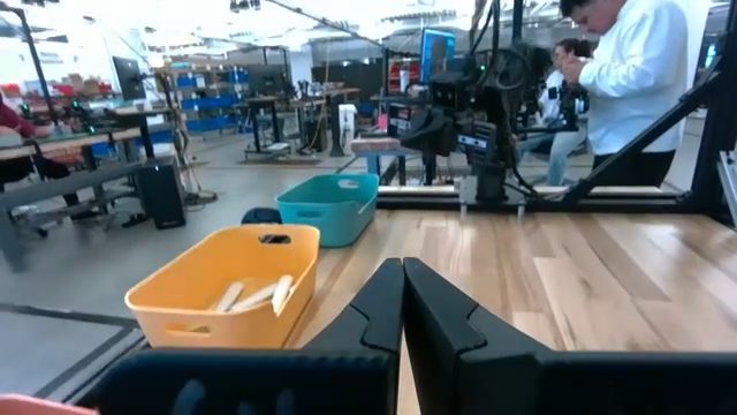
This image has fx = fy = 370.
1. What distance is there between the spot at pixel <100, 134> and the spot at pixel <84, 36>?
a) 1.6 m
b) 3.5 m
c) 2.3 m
a)
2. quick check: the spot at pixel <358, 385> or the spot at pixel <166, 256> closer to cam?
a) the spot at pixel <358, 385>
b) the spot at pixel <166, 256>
a)
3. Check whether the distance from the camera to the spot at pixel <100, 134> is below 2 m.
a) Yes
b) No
b)
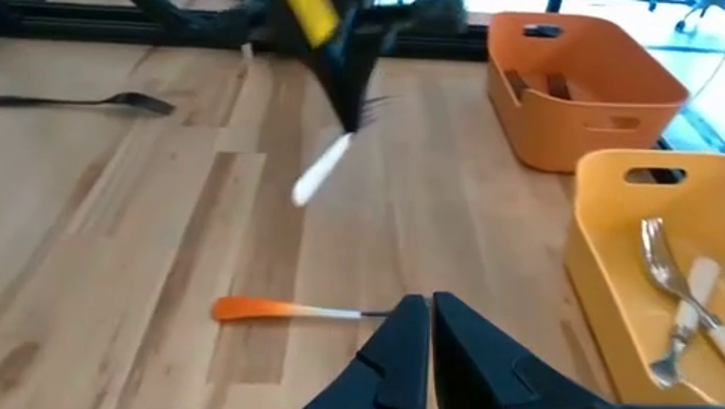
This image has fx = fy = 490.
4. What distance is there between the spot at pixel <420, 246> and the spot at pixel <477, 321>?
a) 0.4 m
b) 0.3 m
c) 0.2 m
b)
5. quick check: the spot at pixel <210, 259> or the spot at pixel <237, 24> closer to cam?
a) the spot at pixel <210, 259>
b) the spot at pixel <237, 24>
a)
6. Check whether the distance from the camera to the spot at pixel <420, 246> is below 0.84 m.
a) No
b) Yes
b)
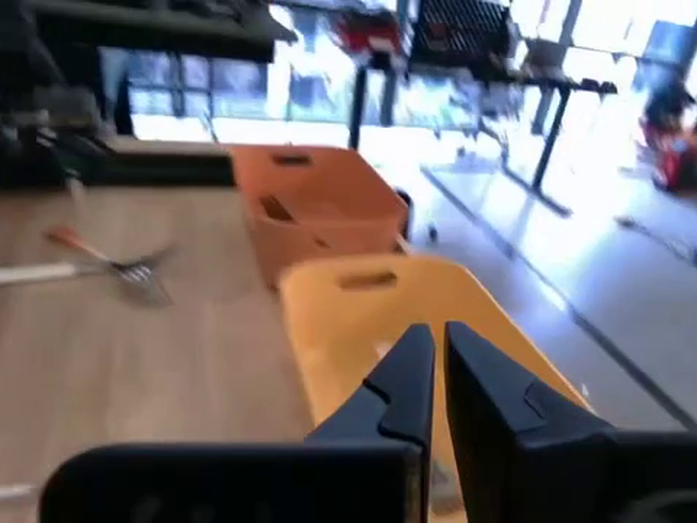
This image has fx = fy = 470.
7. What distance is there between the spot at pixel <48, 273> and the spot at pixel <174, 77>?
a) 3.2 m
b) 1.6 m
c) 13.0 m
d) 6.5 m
a)
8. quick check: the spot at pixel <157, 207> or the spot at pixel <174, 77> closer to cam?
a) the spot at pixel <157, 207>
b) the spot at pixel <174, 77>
a)
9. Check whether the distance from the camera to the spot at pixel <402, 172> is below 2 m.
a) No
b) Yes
a)
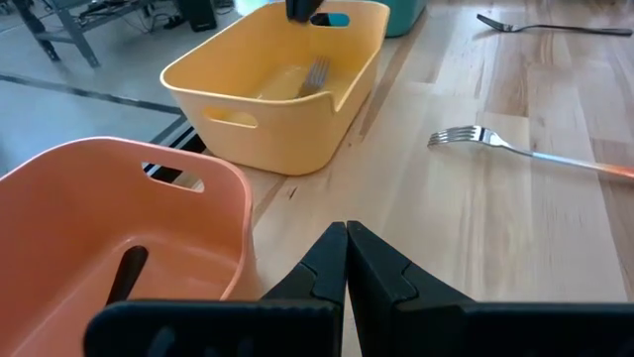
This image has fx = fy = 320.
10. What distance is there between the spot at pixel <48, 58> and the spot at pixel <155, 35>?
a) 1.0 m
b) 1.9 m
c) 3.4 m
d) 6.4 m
a)
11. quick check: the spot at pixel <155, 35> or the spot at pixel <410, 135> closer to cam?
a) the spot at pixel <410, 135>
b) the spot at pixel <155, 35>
a)
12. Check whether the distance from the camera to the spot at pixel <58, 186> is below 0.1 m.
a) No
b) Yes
a)
